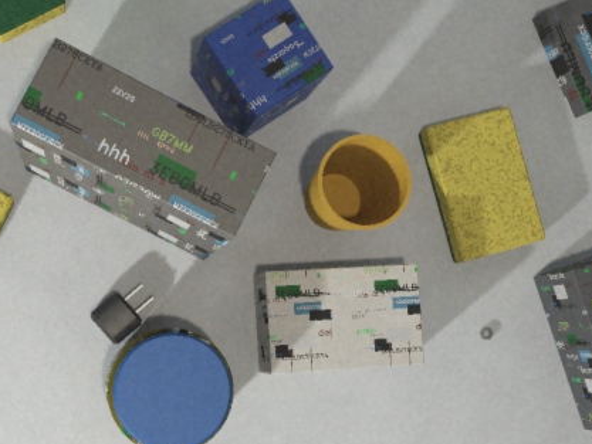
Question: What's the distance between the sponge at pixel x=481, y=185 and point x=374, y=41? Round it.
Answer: Just about 15 centimeters.

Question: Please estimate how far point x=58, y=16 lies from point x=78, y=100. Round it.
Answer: They're about 23 centimeters apart.

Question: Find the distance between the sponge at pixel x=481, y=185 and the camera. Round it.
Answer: It's roughly 95 centimeters from the lens.

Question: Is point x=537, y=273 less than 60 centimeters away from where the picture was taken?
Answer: no

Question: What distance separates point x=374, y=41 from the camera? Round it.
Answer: 97 centimeters, roughly.

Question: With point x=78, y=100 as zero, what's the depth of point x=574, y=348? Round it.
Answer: Point x=574, y=348 is 21 centimeters farther back.

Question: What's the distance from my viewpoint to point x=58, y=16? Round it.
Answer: It's roughly 93 centimeters from the lens.

